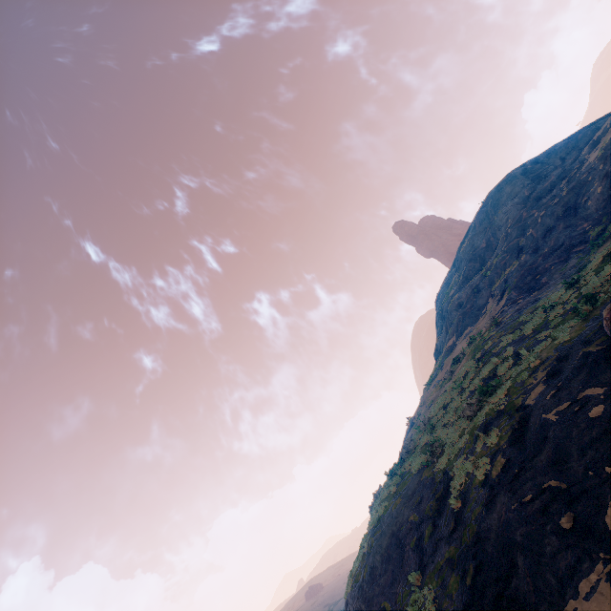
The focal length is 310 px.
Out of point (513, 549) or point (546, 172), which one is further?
point (546, 172)

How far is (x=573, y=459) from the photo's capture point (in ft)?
26.6

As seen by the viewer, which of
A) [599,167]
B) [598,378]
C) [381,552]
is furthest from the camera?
[599,167]

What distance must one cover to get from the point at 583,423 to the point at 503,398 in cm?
381

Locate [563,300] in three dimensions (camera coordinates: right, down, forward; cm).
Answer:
(1340, -27, 1585)

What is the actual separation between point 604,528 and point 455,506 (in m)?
5.04

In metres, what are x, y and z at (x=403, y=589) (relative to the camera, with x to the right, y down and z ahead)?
(3.67, 10.66, 11.46)

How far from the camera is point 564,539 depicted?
7.19 meters

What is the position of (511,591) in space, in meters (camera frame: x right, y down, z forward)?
(5.16, 7.17, 7.66)

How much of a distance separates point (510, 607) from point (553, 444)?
4259mm

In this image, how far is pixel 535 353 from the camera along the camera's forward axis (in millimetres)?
13758

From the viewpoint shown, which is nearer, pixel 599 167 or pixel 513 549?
pixel 513 549

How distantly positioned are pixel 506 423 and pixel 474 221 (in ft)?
172

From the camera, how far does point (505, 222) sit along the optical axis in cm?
3722

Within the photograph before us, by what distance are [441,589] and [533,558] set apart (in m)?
3.64

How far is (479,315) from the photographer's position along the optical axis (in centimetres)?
3209

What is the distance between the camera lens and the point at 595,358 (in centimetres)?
998

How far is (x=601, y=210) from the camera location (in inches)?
882

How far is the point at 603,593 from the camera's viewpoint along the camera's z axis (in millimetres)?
6000

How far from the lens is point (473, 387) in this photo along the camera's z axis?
1678 centimetres

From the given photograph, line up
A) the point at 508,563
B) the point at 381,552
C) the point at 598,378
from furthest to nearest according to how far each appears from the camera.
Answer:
the point at 381,552 → the point at 598,378 → the point at 508,563

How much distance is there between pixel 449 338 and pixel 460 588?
30.9m

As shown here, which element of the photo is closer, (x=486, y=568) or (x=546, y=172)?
(x=486, y=568)
